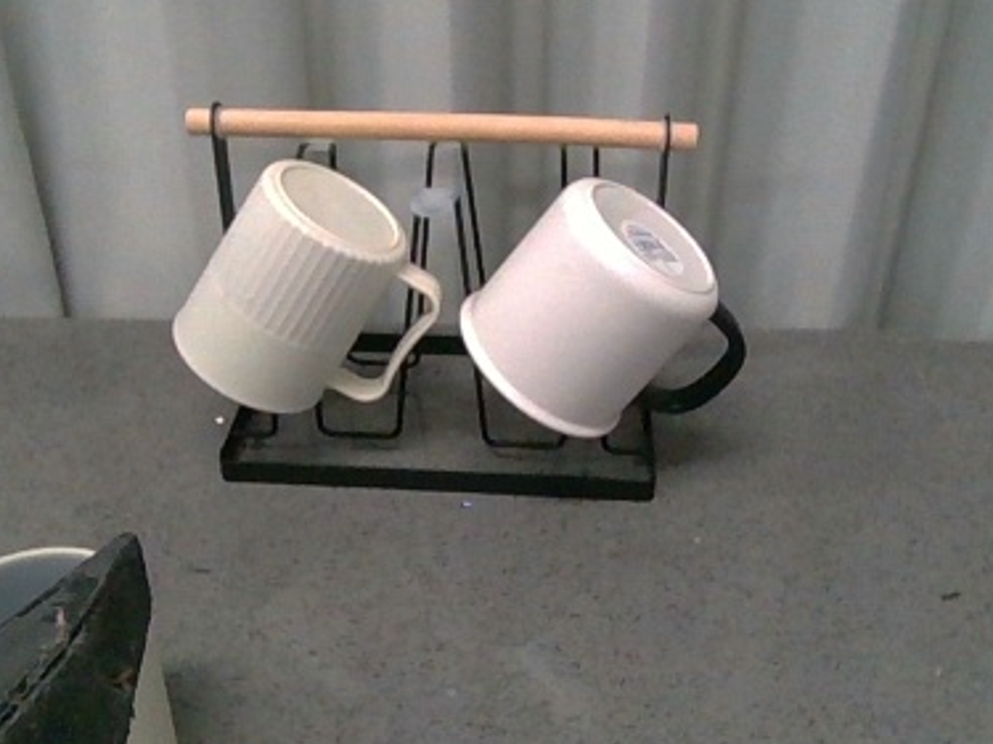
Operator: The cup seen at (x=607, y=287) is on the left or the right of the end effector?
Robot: right
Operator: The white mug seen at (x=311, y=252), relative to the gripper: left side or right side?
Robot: left
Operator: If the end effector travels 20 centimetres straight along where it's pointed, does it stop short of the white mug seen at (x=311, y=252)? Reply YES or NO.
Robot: YES
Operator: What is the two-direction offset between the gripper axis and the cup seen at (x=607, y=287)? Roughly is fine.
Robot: 5 centimetres right / 14 centimetres down
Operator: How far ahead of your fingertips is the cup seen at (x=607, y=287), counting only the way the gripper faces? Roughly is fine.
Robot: 32 centimetres
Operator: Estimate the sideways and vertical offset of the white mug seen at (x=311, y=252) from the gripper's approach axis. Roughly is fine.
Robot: 8 centimetres left / 13 centimetres down
